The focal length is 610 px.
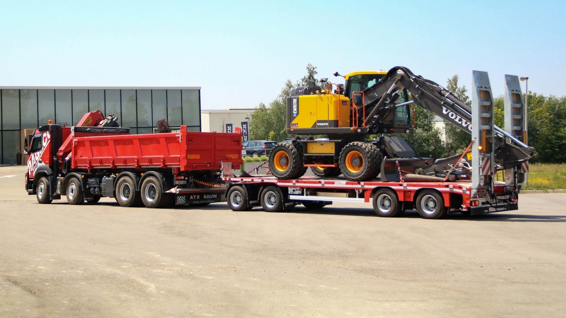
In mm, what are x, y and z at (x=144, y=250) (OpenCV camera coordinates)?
(-2582, 1713, 11281)

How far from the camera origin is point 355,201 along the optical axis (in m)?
16.8

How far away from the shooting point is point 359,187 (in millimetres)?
16547

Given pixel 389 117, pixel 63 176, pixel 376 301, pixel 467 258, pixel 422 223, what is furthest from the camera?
pixel 63 176

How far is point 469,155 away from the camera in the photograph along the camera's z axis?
1609 cm

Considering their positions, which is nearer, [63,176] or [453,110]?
[453,110]

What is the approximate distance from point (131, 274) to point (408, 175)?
889 centimetres

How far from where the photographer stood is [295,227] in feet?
47.6

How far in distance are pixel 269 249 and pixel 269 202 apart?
7362 millimetres

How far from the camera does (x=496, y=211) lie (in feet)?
50.4

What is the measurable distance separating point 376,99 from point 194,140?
625 cm

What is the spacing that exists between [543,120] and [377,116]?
5645 cm

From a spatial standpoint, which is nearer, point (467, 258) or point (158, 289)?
point (158, 289)

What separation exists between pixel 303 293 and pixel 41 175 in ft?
63.7

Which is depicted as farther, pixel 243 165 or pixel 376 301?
pixel 243 165

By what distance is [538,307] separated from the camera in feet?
23.0

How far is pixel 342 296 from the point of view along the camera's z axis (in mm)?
7668

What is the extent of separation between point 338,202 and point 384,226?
8895 mm

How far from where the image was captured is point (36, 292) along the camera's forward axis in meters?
7.96

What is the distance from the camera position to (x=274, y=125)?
7250cm

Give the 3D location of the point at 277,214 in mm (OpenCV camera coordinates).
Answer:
(-165, 1650, 17984)

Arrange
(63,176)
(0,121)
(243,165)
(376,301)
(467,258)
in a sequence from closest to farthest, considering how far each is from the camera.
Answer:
1. (376,301)
2. (467,258)
3. (63,176)
4. (243,165)
5. (0,121)

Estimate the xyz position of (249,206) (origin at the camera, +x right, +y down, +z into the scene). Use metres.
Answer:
(-1.06, 1.49, 18.98)
